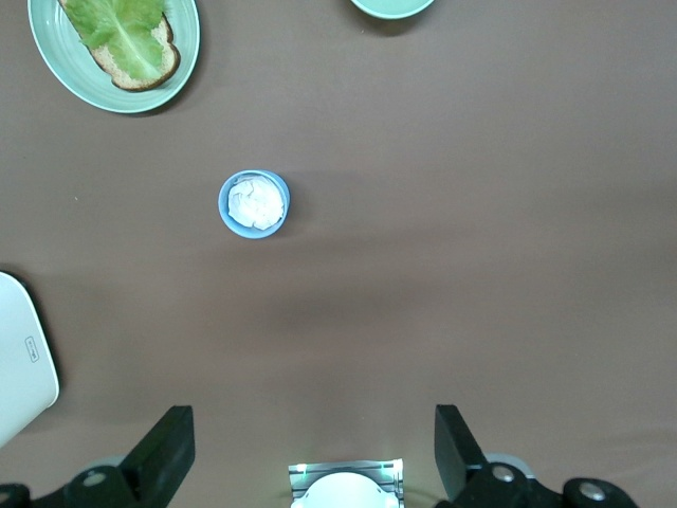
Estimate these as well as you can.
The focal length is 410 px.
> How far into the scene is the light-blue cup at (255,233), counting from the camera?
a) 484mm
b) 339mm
a
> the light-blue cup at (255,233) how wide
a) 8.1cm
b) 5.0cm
a
